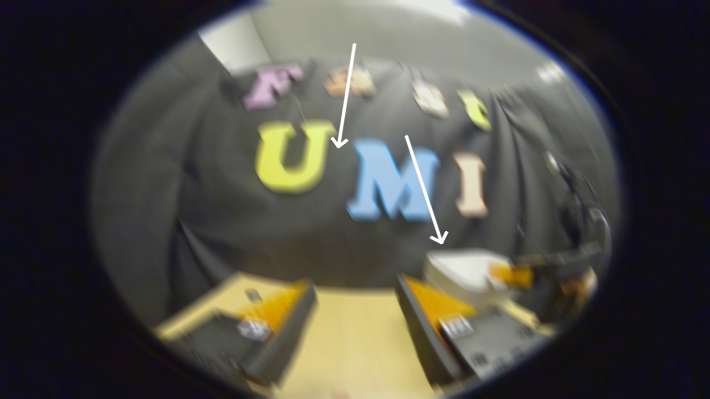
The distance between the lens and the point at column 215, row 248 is 52.4 cm.
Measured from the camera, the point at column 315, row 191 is 53.4 cm away.
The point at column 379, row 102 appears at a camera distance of 53.4 cm.
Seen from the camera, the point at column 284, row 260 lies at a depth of 53.9 cm.
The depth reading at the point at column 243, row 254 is 53.2 cm.
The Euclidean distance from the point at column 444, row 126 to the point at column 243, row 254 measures 91.1 cm.
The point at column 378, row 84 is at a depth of 53.4 cm.
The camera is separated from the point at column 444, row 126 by 54.4 cm.
